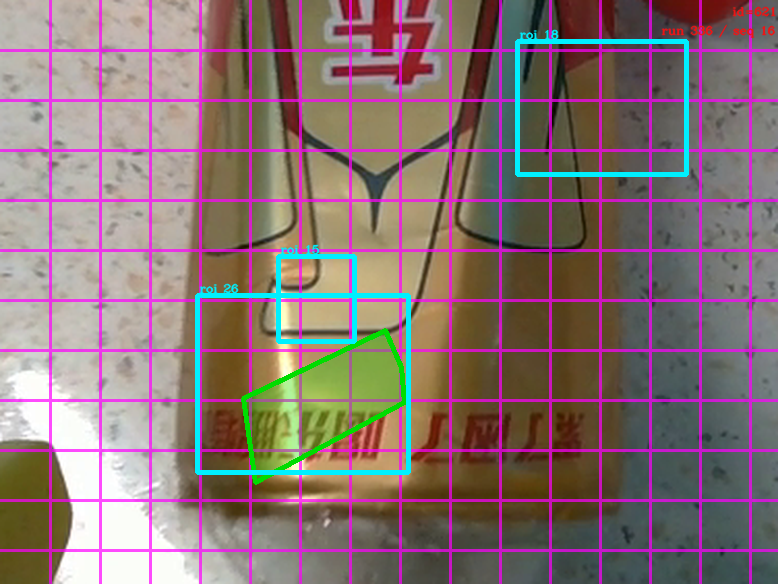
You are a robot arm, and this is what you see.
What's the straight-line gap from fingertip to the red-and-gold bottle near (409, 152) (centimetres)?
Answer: The red-and-gold bottle near (409, 152) is 4.0 centimetres away.
